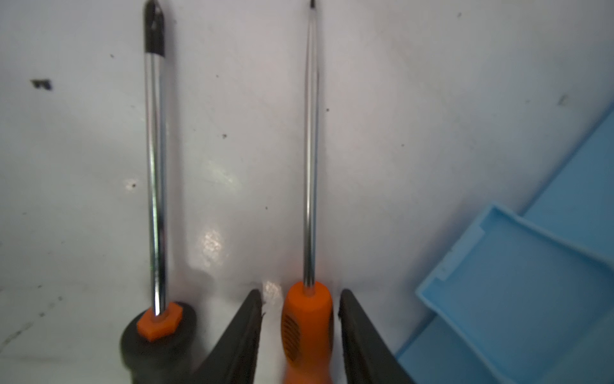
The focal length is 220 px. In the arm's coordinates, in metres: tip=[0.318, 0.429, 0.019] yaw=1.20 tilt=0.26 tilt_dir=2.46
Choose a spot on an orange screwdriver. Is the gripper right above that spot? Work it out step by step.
Orange screwdriver: pixel (308, 327)
Going straight down, the gripper lands at: (296, 304)
Error right in the picture: about 0.004 m
Error up in the picture: about 0.001 m
Picture right, in the arm's axes = (cos(yaw), sin(yaw)) = (cos(1.20), sin(1.20)) = (0.362, 0.932)
Picture up, in the arm's axes = (-sin(yaw), cos(yaw)) = (-0.932, 0.362)
Move = error right * picture right + error up * picture up = 0.004 * (0.362, 0.932) + 0.001 * (-0.932, 0.362) = (0.001, 0.004) m
Target = tip + move = (0.318, 0.429) + (0.001, 0.004) = (0.319, 0.433) m
Distance to move = sqrt(0.001^2 + 0.004^2) = 0.004 m
Lined up (within 0.02 m)? 0.004 < 0.02, so yes
